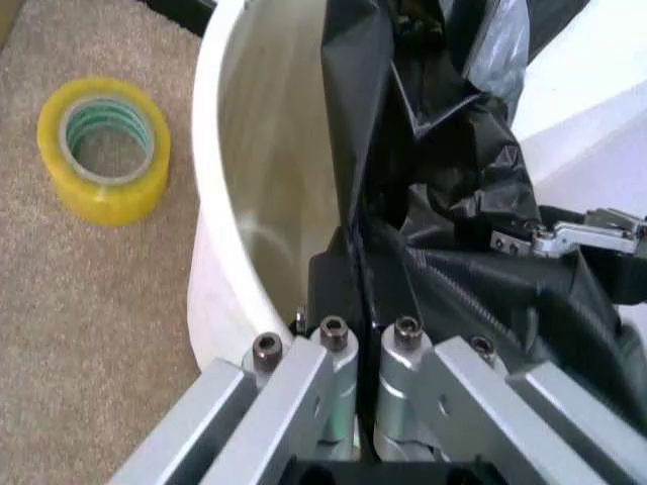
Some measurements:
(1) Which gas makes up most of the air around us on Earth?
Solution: Nitrogen.
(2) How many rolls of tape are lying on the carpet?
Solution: There is one roll of tape on the carpet.
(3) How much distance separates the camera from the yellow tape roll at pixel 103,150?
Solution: about 0.399 meters
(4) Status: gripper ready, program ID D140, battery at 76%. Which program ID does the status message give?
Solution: The program ID is D140.
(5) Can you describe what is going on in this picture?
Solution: A metal gripper reaches over a white, round-rimmed container and is up against crumpled black plastic-like material. Another jointed metal piece is visible at the right side. A yellow roll sits on the brownish carpet to the left.
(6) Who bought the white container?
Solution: The photo can't tell me that.
